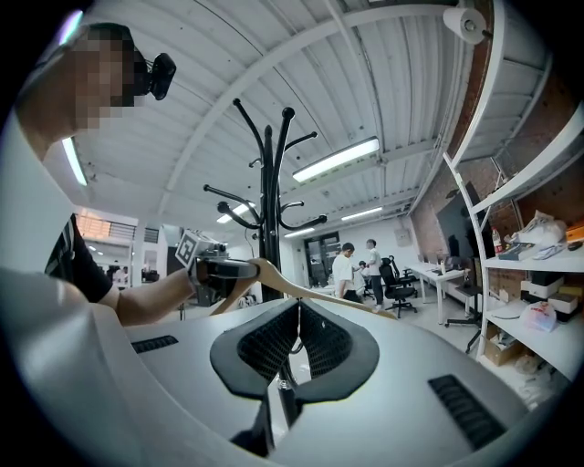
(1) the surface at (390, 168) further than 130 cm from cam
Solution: yes
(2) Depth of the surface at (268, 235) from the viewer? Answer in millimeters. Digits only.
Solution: 300
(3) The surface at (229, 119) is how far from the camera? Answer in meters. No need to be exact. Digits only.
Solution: 1.21
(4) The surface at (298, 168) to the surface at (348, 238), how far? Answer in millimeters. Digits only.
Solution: 3546
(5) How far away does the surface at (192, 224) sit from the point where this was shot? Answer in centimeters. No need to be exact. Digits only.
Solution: 328
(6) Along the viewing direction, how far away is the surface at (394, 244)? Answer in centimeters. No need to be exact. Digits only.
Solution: 415
